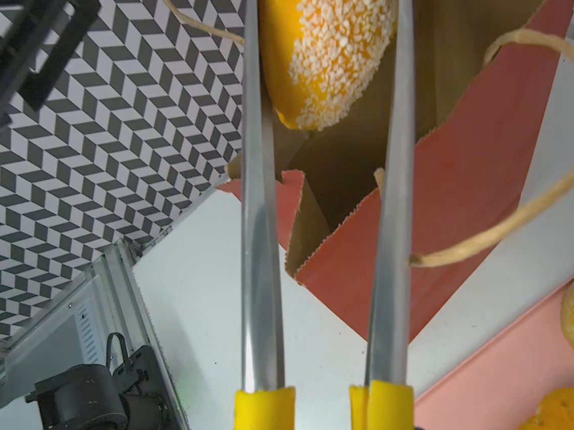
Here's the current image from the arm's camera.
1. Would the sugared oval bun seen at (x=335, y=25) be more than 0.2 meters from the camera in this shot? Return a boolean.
false
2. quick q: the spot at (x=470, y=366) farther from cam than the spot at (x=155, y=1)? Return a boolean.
false
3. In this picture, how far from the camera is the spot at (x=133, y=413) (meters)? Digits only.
0.385
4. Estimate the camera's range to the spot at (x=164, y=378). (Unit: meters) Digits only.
0.460
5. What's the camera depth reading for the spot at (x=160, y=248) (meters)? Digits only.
0.569
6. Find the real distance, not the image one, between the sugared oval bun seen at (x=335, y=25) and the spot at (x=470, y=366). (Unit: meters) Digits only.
0.344
